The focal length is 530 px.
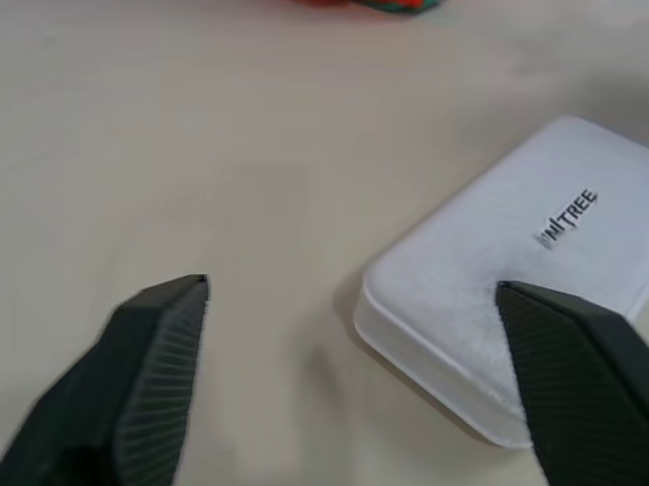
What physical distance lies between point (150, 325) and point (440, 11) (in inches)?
16.34

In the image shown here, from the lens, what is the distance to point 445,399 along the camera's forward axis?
0.558 ft

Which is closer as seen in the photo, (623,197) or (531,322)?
(531,322)

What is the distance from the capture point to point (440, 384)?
0.17 meters

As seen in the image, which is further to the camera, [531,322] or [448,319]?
[448,319]

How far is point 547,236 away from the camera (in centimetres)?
20.6

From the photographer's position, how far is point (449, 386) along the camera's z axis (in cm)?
16.6

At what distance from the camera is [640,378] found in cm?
6.4

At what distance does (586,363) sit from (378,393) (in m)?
0.12

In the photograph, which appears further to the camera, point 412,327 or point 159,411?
point 412,327

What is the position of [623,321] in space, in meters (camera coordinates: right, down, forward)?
(0.043, 0.011, 0.074)

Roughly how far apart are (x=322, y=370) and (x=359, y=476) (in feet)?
0.13

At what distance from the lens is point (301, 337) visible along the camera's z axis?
195mm

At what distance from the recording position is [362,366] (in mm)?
188

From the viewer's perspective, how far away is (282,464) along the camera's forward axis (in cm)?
16.0

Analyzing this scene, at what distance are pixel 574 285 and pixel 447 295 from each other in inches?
2.00

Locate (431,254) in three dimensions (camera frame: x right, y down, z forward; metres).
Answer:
(0.039, 0.004, 0.191)

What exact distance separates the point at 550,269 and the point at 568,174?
0.220 ft

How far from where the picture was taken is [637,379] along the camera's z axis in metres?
0.06

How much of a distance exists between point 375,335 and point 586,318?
111 mm

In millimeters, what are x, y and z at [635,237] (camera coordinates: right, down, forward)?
(126, -2, 213)
